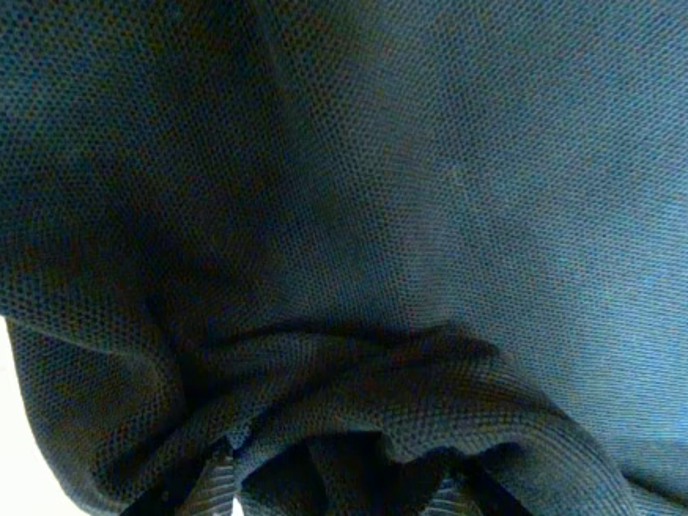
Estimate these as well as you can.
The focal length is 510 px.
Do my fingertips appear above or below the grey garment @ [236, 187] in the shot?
Below.

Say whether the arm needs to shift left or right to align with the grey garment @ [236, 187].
Left.

